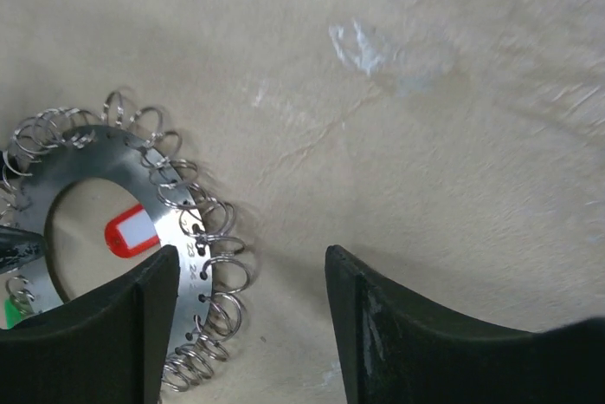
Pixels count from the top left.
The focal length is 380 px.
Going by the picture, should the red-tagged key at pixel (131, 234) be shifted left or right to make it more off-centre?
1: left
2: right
1
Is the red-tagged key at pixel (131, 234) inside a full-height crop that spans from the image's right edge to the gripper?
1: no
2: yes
1
